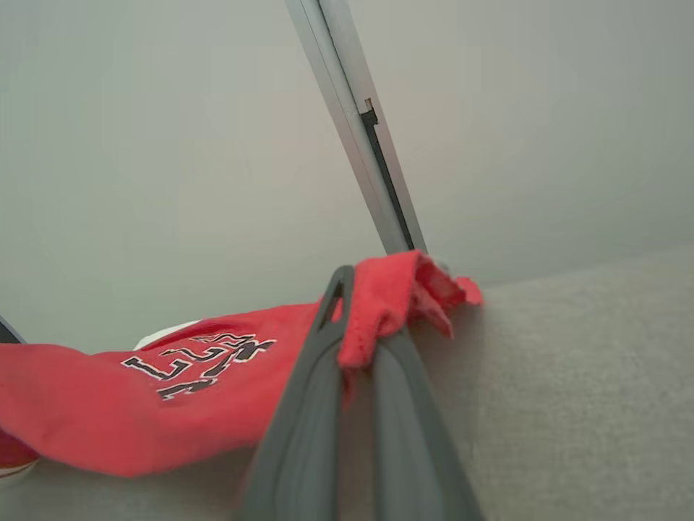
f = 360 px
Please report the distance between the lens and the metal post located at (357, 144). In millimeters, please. 484 mm
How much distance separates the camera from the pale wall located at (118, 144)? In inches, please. 22 in
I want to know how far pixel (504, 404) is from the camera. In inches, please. 8 in
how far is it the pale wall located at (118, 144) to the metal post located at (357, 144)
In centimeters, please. 38 cm
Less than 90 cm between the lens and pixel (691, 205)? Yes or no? Yes
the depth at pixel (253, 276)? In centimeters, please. 63 cm
